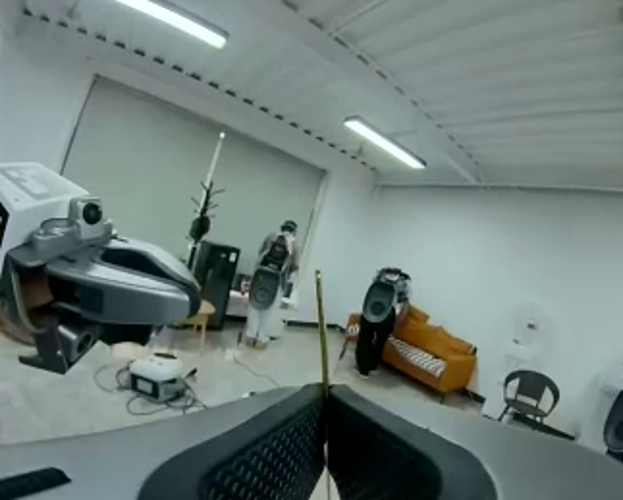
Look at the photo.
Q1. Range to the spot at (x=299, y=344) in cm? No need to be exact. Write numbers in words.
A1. three hundred eighty-one centimetres

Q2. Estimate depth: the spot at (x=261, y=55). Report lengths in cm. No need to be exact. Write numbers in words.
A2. two hundred thirty-nine centimetres

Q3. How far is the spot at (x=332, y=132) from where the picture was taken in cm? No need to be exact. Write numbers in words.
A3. three hundred eighty-one centimetres

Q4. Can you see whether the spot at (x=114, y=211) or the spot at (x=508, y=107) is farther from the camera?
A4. the spot at (x=114, y=211)

